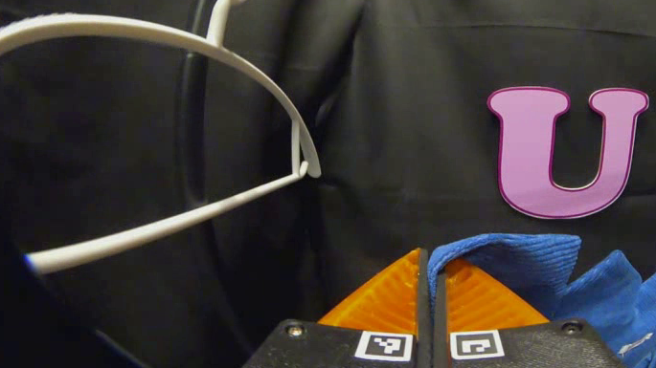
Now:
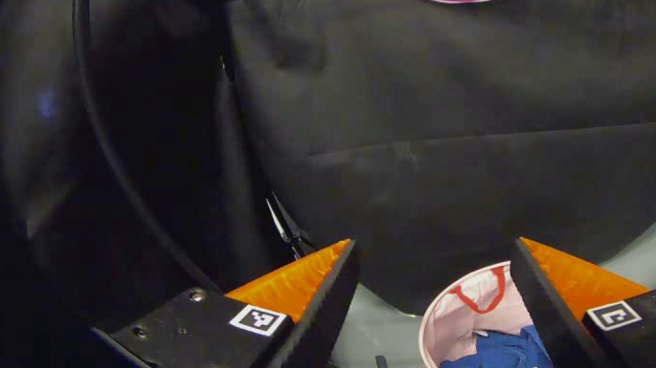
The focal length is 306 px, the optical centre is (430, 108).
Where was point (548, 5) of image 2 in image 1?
[627, 215]
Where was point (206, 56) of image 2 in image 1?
[293, 238]
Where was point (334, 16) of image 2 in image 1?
[432, 221]
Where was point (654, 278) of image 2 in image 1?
out of view
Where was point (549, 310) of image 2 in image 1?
on the gripper
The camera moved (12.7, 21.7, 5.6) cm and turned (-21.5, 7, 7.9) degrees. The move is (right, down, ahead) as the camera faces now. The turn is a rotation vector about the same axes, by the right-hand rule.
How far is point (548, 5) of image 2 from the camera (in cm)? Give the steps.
Same point in image 1: (627, 215)
Lens distortion: too large to triangulate
Estimated depth ≈ 51.0 cm
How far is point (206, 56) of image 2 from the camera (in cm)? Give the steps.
Same point in image 1: (293, 238)
Lens distortion: too large to triangulate
Estimated depth ≈ 42.6 cm
